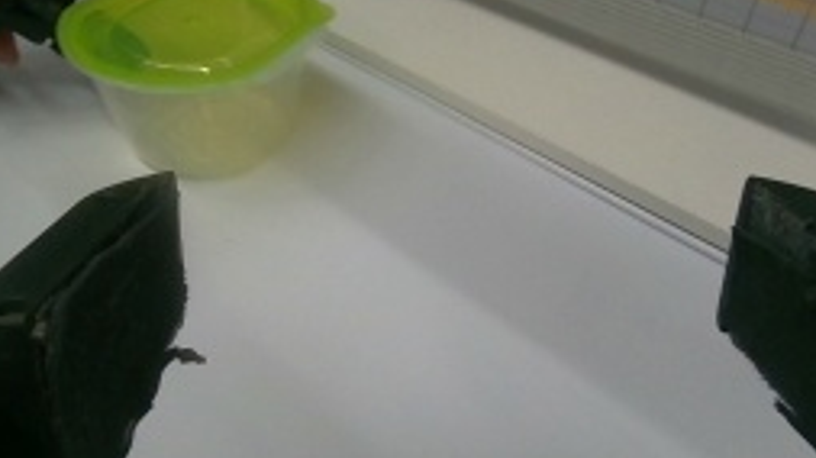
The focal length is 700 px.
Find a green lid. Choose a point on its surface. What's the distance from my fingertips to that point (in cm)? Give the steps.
Where the fingertips would meet: at (437, 237), depth ≈ 11.2 cm
Green lid: at (191, 24), depth ≈ 33.4 cm
Forward = object depth − fingertip depth = 33.4 − 11.2 = 22.2 cm
Right of the fingertips ≈ -9.9 cm
Down from the fingertips ≈ -8.5 cm
Distance = √(forward² + right² + down²) = √(22.2² + (-9.9)² + (-8.5)²) = 25.8 cm
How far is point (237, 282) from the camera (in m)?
0.266
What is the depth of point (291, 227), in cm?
28.9
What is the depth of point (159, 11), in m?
0.330
